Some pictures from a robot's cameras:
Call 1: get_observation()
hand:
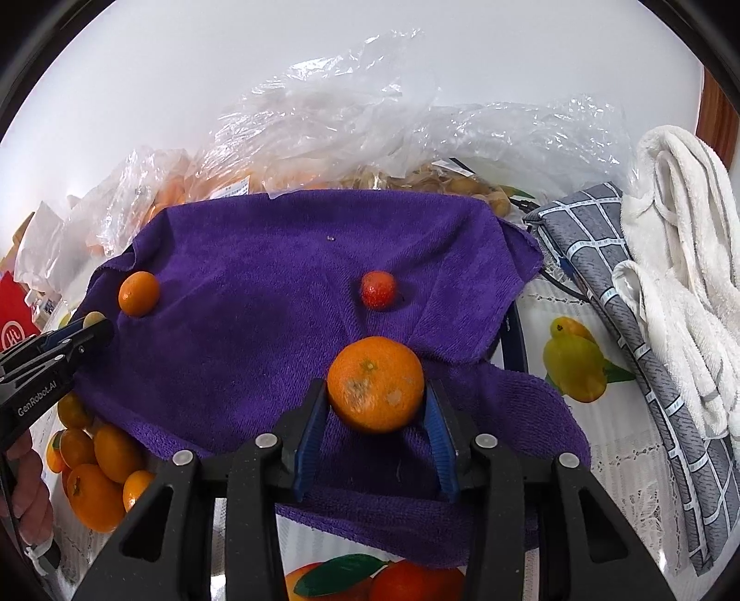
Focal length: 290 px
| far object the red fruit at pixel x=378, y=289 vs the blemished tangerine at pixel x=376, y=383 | The red fruit. |
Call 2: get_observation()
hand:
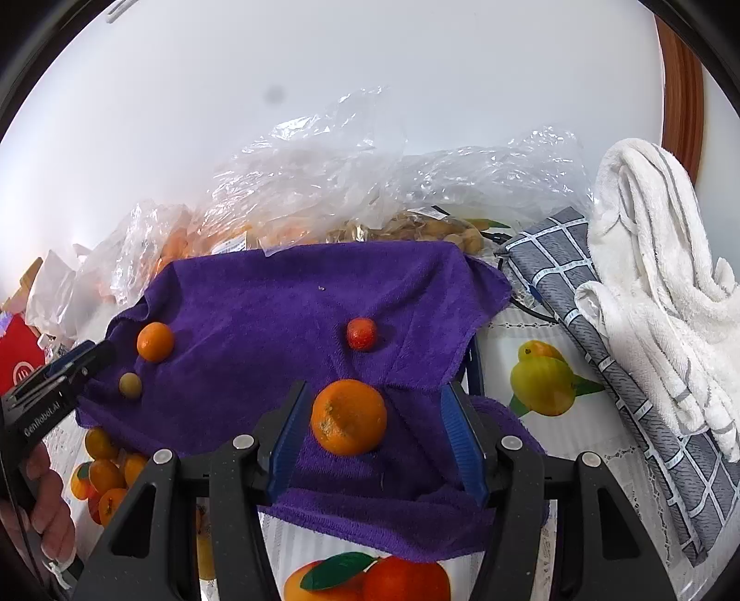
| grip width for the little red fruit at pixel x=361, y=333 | 2 centimetres. |
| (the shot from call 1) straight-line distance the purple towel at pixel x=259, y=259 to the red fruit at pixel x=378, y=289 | 11 centimetres. |
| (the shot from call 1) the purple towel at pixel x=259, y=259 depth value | 21 centimetres. |
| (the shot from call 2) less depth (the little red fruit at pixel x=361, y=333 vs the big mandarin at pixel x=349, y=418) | The big mandarin. |
